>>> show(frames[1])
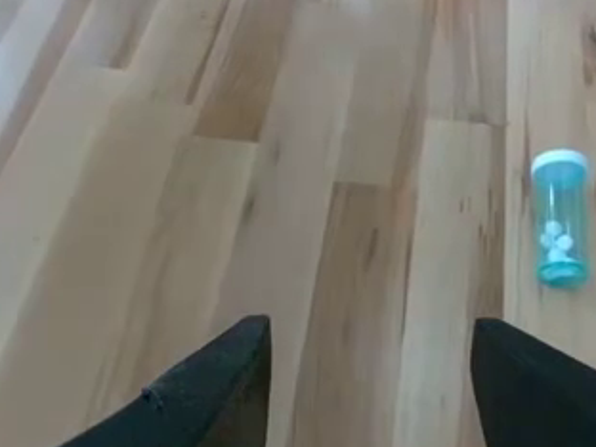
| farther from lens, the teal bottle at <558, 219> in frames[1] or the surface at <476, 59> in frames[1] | The surface at <476, 59> in frames[1] |
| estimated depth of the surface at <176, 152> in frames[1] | 33.8 cm |
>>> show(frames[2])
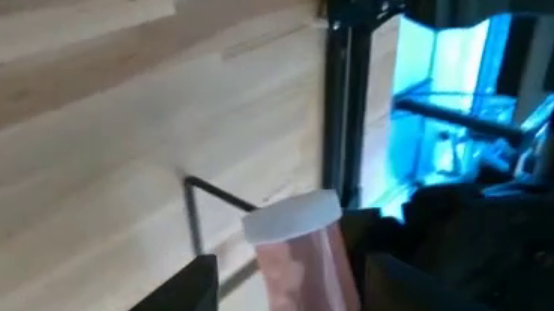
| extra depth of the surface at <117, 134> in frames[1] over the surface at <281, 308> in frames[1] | 6.3 cm |
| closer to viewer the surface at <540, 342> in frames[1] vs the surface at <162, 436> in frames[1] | The surface at <162, 436> in frames[1] |
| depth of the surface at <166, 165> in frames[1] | 33.3 cm |
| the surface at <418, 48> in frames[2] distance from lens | 283.5 cm |
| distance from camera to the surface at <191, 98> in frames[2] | 46.6 cm |
